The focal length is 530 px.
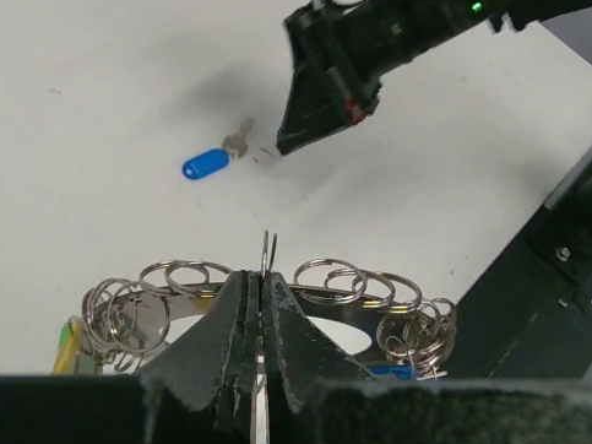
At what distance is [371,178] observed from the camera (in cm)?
55.6

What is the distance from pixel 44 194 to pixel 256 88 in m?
0.246

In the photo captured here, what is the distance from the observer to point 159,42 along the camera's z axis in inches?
22.52

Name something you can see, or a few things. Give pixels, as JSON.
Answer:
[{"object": "keyring", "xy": [329, 283]}]

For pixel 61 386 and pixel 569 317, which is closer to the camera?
pixel 61 386

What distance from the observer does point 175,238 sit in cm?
47.3

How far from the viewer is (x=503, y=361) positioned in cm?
49.7

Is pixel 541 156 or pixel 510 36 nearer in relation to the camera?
pixel 541 156

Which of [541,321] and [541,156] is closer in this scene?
[541,321]

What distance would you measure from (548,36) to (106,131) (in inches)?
24.25

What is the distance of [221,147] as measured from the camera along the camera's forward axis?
53.3cm

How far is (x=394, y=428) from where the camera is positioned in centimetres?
3.2

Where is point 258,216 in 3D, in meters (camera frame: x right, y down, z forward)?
(-0.037, -0.005, 0.506)

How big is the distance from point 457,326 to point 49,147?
414 millimetres

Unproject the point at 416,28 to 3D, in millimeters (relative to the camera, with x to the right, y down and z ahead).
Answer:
(86, -139, 387)

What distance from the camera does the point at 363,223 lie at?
52.7cm

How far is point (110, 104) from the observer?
52.0 cm

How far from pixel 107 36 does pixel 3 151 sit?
0.577ft
